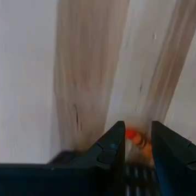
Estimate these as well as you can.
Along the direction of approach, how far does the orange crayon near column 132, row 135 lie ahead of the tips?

0.023m forward.

